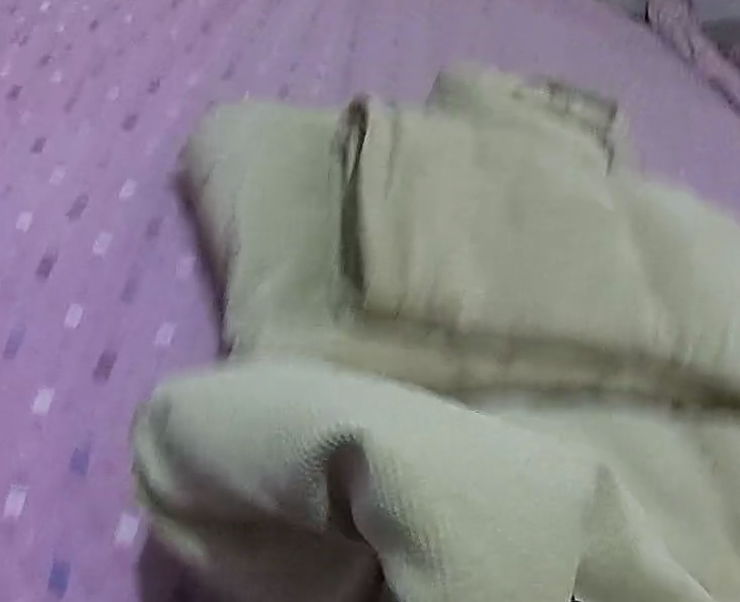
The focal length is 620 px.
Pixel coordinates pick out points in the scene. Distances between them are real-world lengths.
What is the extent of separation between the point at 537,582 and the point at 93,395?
0.746 ft

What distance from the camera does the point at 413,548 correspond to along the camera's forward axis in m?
0.085

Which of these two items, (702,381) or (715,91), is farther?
(715,91)

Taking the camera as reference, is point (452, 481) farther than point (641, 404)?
No

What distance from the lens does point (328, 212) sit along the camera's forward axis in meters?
0.304

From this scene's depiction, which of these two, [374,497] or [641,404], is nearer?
[374,497]

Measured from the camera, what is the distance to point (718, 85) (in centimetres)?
118.9

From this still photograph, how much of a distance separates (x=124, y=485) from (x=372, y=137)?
20.1 centimetres

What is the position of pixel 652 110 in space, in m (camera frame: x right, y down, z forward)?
(0.404, -0.301, 0.838)

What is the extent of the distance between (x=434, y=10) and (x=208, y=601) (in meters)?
0.797

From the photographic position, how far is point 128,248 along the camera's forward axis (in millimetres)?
322

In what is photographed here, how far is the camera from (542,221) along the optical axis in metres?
0.319

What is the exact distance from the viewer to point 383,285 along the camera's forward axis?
0.883ft

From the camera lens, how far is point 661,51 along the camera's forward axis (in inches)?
48.39

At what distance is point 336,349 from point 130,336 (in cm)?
10.5

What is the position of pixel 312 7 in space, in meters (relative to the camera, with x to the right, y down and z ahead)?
(-0.081, -0.344, 0.676)

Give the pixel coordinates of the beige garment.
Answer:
(501,289)

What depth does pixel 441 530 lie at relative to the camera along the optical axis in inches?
3.34
